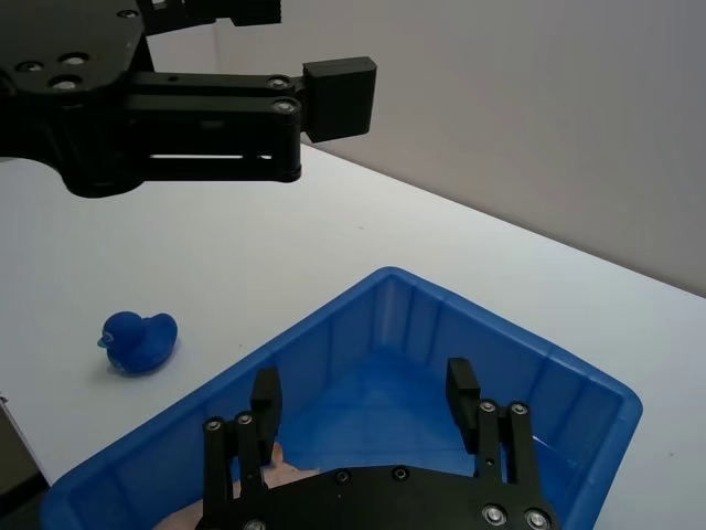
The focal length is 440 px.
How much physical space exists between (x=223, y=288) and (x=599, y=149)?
1.299 feet

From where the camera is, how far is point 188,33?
2.366 ft

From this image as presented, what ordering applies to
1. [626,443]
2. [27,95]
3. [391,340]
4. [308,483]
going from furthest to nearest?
[391,340]
[626,443]
[308,483]
[27,95]

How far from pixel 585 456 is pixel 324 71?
0.866 ft

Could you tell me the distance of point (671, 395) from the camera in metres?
0.324

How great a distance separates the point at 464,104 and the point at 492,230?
15.0 centimetres

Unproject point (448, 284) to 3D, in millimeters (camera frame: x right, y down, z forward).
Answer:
(95, 18, 425)

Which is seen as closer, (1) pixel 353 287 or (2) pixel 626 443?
(2) pixel 626 443

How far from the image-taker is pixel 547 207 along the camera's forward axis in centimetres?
49.1

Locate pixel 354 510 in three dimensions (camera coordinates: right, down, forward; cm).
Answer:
(0.1, 5.8, 10.3)

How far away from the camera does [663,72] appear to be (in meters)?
0.375

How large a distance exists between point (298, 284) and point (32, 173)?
431mm

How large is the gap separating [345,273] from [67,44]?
349 millimetres

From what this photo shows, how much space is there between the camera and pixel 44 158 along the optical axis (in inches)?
3.77

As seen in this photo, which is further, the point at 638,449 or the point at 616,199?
the point at 616,199

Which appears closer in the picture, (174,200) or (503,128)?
(503,128)

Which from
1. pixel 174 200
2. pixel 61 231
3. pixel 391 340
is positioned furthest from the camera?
pixel 174 200

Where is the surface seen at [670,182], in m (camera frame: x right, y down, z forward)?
(0.300, -0.078, 0.404)

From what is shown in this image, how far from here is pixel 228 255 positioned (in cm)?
45.5

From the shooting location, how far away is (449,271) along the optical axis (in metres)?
0.441

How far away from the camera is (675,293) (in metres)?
0.420

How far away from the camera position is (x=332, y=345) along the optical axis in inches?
11.49

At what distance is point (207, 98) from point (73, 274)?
0.411 m
